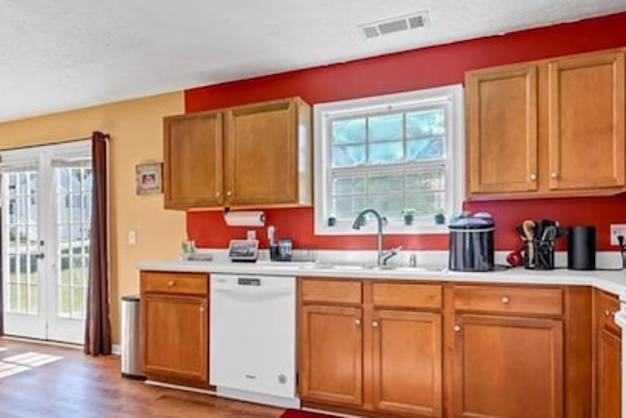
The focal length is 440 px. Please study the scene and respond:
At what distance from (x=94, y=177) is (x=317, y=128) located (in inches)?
88.4

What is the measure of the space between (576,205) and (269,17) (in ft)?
7.14

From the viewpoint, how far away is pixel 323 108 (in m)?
3.42

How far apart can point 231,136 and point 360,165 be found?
100 centimetres

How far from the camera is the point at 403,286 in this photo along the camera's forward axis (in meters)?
2.56

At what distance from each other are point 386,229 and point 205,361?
1.60 metres

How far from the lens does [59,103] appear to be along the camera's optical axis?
414 cm

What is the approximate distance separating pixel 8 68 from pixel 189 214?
1.80 m

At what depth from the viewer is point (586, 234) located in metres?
2.67

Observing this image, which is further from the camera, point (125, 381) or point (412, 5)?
point (125, 381)

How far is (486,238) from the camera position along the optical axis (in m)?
2.65

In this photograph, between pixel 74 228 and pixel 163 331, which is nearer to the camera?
pixel 163 331

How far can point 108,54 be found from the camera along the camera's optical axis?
309cm

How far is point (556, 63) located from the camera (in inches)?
105

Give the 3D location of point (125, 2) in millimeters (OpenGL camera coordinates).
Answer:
(-1062, 1156, -2428)

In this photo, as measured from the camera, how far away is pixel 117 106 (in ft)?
13.7

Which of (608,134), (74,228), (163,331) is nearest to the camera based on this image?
(608,134)

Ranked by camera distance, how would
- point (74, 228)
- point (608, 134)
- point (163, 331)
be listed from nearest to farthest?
1. point (608, 134)
2. point (163, 331)
3. point (74, 228)

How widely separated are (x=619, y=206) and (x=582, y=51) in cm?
96

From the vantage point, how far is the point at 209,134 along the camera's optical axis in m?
3.38

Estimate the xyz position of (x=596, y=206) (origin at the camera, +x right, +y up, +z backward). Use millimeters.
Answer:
(1679, 1, -2833)

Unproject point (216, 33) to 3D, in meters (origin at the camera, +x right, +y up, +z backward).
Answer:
(-0.64, 1.13, -2.85)
